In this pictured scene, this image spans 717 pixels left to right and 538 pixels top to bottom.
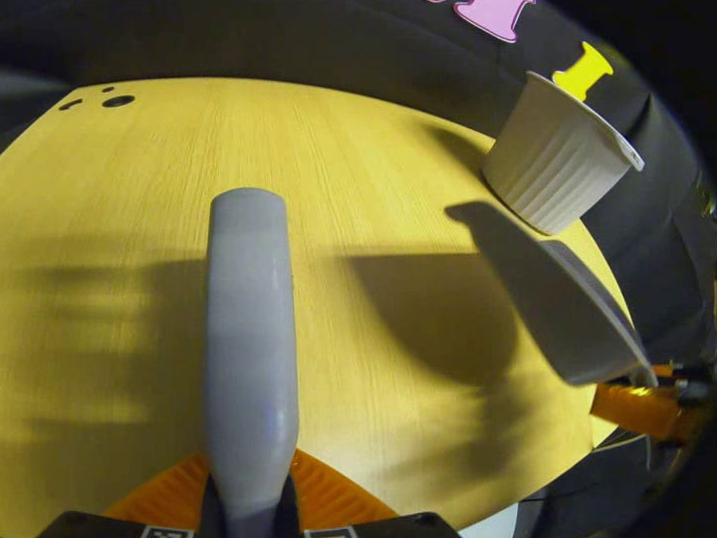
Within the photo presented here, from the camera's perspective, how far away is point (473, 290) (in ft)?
0.931

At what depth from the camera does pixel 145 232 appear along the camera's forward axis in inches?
7.56

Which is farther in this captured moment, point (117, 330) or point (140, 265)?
point (140, 265)

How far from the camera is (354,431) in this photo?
0.545ft

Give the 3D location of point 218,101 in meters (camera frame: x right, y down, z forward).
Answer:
(-0.165, -0.272, 0.355)

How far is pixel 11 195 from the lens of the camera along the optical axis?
0.156 m

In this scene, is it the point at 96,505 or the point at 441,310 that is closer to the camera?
the point at 96,505

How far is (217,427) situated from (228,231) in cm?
8.4

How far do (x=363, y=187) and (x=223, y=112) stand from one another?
0.214m

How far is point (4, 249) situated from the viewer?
0.130 m

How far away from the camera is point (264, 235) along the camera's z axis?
0.122 m

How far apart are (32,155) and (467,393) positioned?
0.502 meters

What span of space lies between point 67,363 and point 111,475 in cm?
8.1

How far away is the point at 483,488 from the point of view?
17.3 centimetres

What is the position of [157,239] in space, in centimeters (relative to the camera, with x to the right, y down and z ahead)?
(-13.9, -2.8, 19.3)

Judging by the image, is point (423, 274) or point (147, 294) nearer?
point (147, 294)

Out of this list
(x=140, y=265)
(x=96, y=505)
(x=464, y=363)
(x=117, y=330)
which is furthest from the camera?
(x=464, y=363)

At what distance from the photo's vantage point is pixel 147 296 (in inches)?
6.50

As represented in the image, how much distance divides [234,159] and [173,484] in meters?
0.297

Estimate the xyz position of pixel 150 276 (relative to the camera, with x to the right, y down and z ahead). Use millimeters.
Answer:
(-132, 3, 174)

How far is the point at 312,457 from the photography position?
110mm

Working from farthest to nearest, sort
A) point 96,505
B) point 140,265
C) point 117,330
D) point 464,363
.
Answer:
point 464,363
point 140,265
point 117,330
point 96,505

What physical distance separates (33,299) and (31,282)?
0.056ft
